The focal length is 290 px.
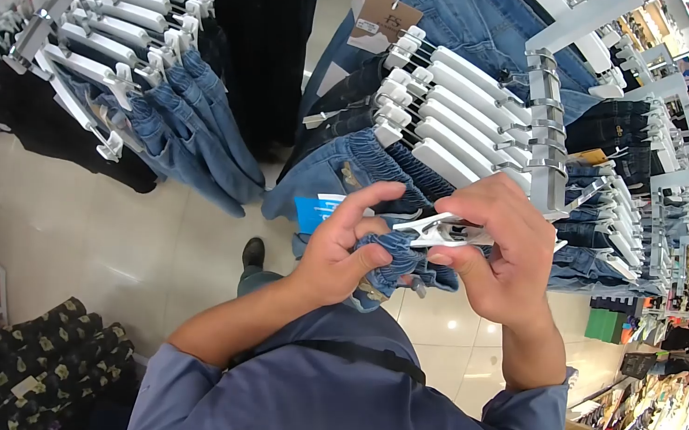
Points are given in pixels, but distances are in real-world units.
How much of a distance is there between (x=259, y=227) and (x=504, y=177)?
1221 mm

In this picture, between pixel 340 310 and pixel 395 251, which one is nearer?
pixel 395 251

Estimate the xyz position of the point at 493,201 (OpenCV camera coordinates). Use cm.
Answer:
(9.1, -0.9, 15.7)

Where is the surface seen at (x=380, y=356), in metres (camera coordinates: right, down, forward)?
(0.045, 0.184, 0.337)

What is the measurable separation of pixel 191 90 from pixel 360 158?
239mm

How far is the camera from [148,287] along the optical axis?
116.3cm

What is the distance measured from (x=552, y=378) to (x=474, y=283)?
22.8cm

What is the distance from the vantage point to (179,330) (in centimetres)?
30.1

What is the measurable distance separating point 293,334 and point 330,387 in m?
0.12

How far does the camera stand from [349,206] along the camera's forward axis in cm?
24.0

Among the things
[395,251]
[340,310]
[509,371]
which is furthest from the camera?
[340,310]

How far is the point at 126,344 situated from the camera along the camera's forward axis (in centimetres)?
83.1

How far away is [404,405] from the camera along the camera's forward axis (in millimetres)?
246

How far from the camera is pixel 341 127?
352 mm

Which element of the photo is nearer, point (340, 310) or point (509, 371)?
point (509, 371)

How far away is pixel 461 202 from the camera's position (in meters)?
0.17

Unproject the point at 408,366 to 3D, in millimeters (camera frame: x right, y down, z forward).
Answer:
(87, 210, 350)

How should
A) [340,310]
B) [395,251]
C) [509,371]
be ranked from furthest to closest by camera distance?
[340,310] → [509,371] → [395,251]

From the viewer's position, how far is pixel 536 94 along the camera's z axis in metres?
0.23

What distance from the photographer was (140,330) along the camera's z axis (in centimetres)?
117.2

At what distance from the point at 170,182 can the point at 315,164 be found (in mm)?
1040

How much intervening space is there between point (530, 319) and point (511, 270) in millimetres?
55
